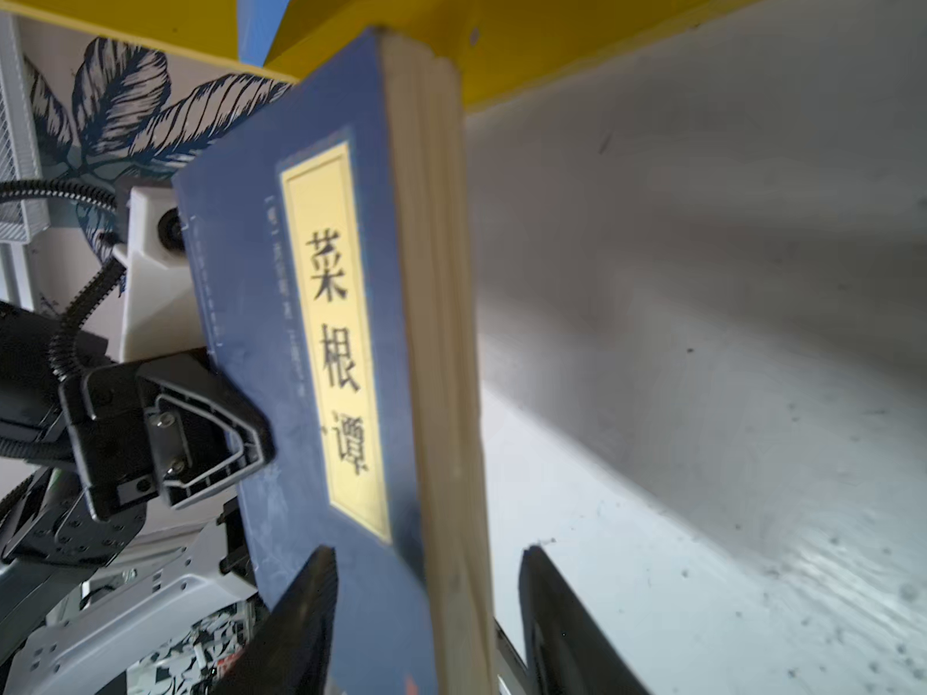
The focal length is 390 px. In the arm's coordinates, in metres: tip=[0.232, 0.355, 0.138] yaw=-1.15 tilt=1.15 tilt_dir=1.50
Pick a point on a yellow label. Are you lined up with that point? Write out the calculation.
Yellow label: pixel (316, 182)
Where the gripper would land, going straight down: (458, 554)
Error right in the picture: about -0.011 m
Error up in the picture: about 0.085 m
Picture right, in the arm's axes = (cos(yaw), sin(yaw)) = (cos(-1.15), sin(-1.15)) = (0.408, -0.913)
Picture up, in the arm's axes = (-sin(yaw), cos(yaw)) = (0.913, 0.408)
Move = error right * picture right + error up * picture up = -0.011 * (0.408, -0.913) + 0.085 * (0.913, 0.408) = (0.073, 0.045) m
Goal = tip + move = (0.232, 0.355) + (0.073, 0.045) = (0.305, 0.400) m
Distance to move = sqrt(0.073^2 + 0.045^2) = 0.086 m
Lined up (within 0.02 m)? 0.086 >= 0.02, so no
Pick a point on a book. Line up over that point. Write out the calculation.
Book: pixel (323, 215)
Where the gripper would land, going straight down: (458, 554)
Error right in the picture: about -0.011 m
Error up in the picture: about 0.078 m
Picture right, in the arm's axes = (cos(yaw), sin(yaw)) = (cos(-1.15), sin(-1.15)) = (0.408, -0.913)
Picture up, in the arm's axes = (-sin(yaw), cos(yaw)) = (0.913, 0.408)
Move = error right * picture right + error up * picture up = -0.011 * (0.408, -0.913) + 0.078 * (0.913, 0.408) = (0.067, 0.042) m
Goal = tip + move = (0.232, 0.355) + (0.067, 0.042) = (0.299, 0.397) m
Distance to move = sqrt(0.067^2 + 0.042^2) = 0.079 m
Lined up before the move (within 0.02 m)? 0.079 >= 0.02, so no
